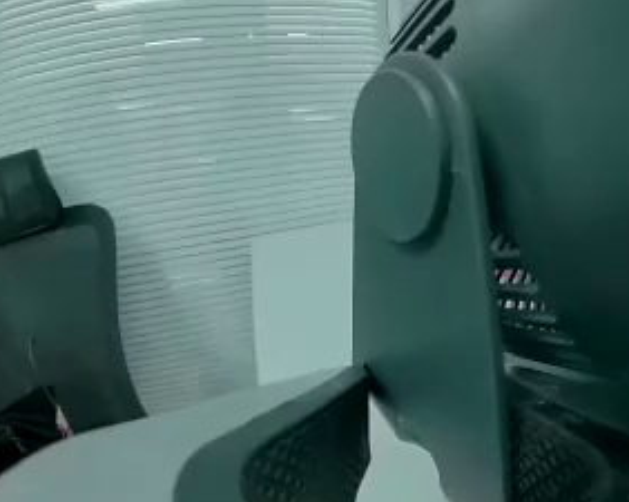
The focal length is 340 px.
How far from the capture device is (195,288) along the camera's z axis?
2.804ft

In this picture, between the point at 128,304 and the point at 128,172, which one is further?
the point at 128,304

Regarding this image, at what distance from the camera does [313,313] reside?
1.570ft

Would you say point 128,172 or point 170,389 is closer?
point 128,172

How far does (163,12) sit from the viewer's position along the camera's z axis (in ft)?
2.073

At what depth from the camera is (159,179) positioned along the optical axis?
0.755m

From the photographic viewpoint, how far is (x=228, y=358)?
0.934 metres

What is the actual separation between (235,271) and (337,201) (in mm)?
305

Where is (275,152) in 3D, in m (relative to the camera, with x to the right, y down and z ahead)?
(-0.096, -0.226, 0.782)

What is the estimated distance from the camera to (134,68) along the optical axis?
0.664m

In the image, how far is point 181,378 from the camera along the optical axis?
0.926m

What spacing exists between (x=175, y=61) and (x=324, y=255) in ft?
1.732

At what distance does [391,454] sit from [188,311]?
0.719 meters

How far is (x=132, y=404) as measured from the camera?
627mm

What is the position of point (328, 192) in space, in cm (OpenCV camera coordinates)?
(3.3, -14.4, 83.8)

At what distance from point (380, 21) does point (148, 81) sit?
557 millimetres

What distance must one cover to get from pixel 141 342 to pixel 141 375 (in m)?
0.106

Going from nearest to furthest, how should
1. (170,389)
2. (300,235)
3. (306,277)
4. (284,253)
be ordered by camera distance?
(306,277), (284,253), (300,235), (170,389)

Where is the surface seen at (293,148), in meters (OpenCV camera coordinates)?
(-0.056, -0.239, 0.784)

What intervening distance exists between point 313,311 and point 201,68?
576mm

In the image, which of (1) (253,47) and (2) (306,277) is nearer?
(2) (306,277)

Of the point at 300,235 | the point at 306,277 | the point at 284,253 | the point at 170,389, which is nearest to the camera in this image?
the point at 306,277

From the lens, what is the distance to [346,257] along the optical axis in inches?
24.68
